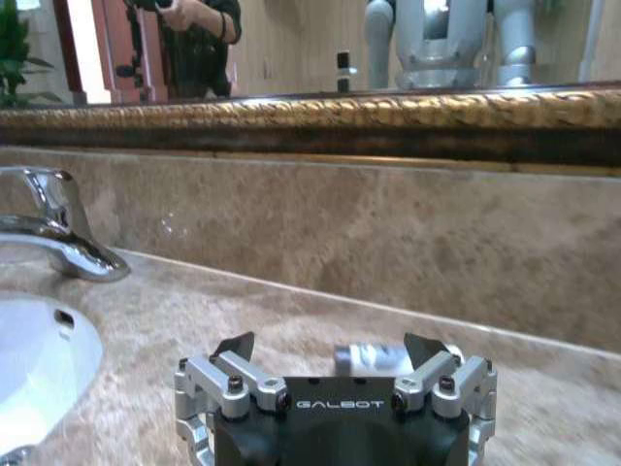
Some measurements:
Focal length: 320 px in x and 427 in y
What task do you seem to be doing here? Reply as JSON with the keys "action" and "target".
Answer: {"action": "pick up", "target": "small tube-like item on the counter"}
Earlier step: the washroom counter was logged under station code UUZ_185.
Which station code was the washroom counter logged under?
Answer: UUZ_185
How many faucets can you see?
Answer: Just one
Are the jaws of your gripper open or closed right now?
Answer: The gripper's jaws are open.
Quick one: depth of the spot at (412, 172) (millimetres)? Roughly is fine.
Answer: 327 millimetres
